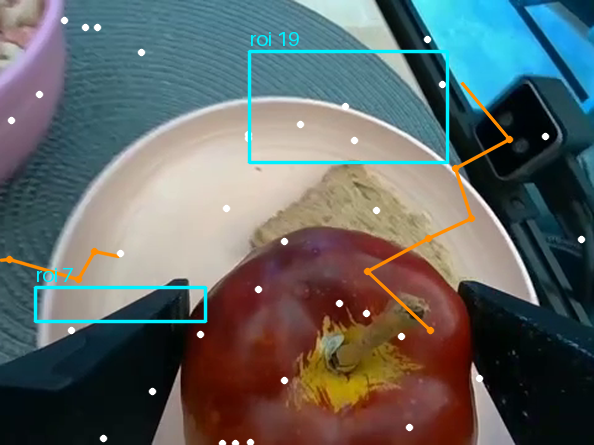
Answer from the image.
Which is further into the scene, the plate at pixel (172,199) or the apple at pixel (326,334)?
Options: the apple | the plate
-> the plate
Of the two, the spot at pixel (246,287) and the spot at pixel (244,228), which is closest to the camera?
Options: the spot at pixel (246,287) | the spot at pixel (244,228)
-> the spot at pixel (246,287)
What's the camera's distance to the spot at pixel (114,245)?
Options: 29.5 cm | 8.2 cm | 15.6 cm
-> 15.6 cm
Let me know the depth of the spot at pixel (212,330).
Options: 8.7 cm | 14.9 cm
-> 8.7 cm
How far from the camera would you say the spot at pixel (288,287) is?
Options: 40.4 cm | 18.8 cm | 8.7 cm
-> 8.7 cm
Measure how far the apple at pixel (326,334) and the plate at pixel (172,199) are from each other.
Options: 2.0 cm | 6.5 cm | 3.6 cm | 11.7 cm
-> 11.7 cm
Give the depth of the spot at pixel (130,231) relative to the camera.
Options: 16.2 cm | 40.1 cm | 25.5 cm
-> 16.2 cm
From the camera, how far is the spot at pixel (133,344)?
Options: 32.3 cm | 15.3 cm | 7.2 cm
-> 7.2 cm
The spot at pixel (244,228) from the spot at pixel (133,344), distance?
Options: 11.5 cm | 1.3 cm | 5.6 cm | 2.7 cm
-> 11.5 cm
